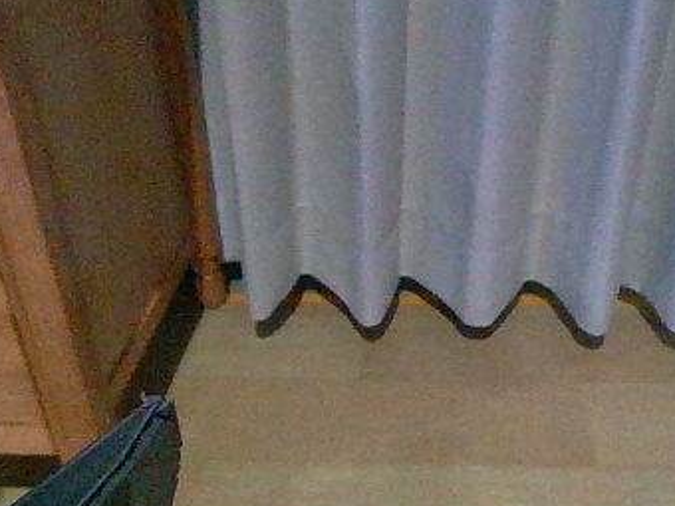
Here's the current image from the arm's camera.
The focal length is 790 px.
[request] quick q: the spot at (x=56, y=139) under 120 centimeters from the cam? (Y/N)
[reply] Y
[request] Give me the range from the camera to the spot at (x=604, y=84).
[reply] ~82.4 centimeters
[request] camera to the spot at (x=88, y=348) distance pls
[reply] ~65.0 centimeters
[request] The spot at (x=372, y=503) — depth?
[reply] ~77.0 centimeters
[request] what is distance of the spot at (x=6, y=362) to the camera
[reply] ~63.8 centimeters
